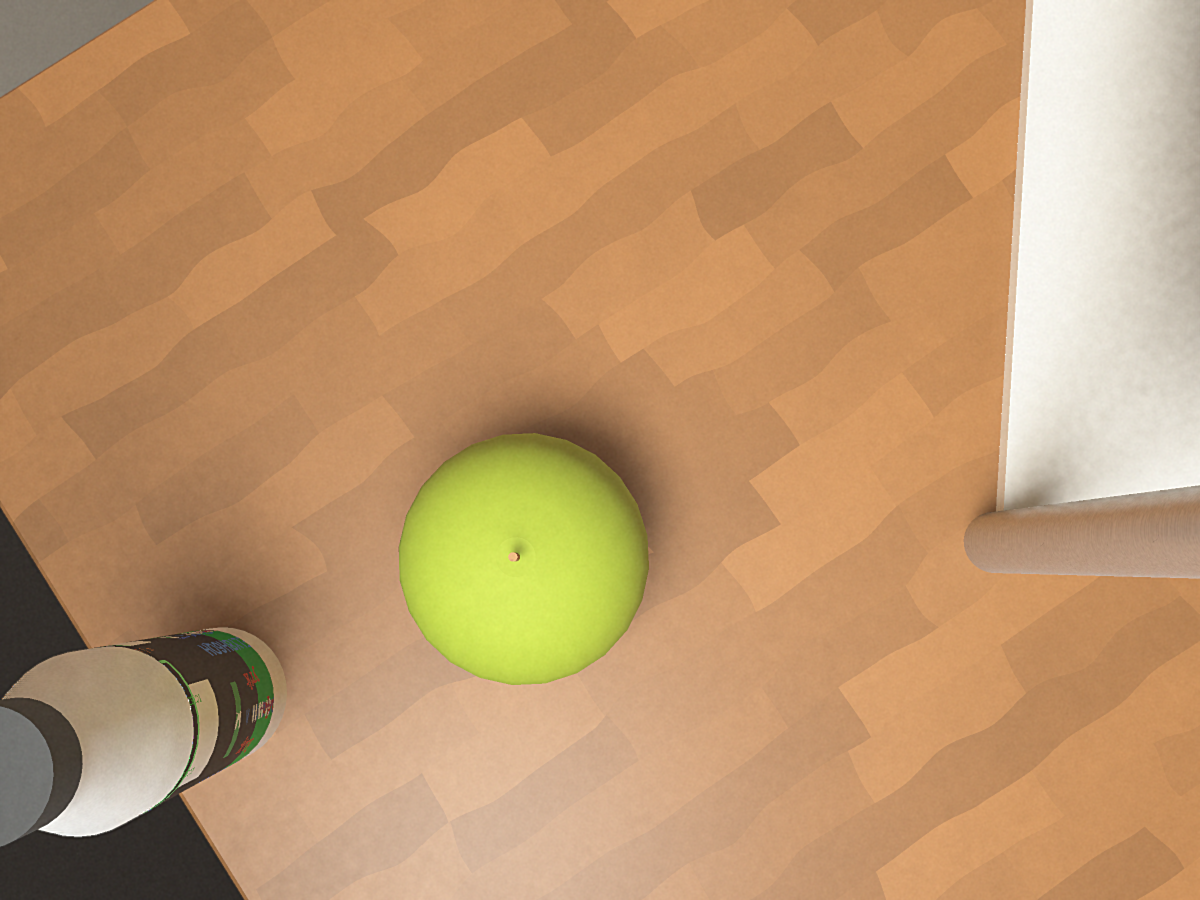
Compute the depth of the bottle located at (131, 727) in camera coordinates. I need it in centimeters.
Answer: Roughly 26.0 centimetres.
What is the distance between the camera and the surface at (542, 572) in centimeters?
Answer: It's 30.4 centimetres away.
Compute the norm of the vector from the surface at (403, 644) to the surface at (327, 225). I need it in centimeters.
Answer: Straight line: 15.2 centimetres.
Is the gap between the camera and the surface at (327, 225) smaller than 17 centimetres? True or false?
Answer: false
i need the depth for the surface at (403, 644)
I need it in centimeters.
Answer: The camera is 37.3 centimetres from the surface at (403, 644).
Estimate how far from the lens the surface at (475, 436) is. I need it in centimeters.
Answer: 38.0 centimetres from the camera.
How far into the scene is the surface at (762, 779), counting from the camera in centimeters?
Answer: It's 36.8 centimetres away.
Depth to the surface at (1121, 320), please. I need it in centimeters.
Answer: The surface at (1121, 320) sits about 37.7 centimetres away.
